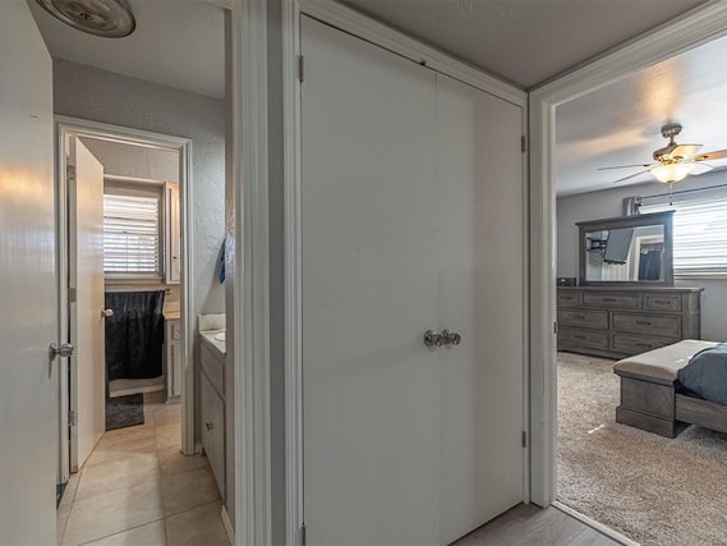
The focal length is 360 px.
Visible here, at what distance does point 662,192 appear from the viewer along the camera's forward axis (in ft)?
15.6

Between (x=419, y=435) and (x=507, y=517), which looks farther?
(x=507, y=517)

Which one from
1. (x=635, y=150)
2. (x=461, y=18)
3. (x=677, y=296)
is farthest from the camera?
(x=677, y=296)

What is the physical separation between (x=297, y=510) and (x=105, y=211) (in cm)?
355

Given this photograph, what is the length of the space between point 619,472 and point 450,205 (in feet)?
6.50

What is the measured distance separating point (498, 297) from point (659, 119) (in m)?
2.34

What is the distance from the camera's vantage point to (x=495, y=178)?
176 centimetres

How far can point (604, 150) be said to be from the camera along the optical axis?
139 inches

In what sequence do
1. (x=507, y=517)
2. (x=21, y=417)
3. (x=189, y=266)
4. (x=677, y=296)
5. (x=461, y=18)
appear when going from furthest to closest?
(x=677, y=296)
(x=189, y=266)
(x=507, y=517)
(x=461, y=18)
(x=21, y=417)

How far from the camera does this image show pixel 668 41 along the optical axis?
4.58 feet

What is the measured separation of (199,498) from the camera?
74.1 inches

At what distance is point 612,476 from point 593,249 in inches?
157

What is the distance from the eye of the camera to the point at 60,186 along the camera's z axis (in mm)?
1989

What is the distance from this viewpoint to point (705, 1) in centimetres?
129

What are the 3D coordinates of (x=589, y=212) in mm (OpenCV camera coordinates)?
(3465, -921, 5517)

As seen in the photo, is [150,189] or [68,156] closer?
[68,156]

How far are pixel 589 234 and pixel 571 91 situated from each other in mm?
4296

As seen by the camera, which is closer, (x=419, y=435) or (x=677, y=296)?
(x=419, y=435)

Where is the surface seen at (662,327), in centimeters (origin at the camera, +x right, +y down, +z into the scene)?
(365, 67, 441)

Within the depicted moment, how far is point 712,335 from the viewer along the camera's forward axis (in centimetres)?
436

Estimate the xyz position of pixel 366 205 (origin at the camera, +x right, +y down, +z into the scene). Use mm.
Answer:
(8, -251, 1318)

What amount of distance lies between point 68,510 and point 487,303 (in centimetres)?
231

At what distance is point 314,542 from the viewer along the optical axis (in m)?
1.21
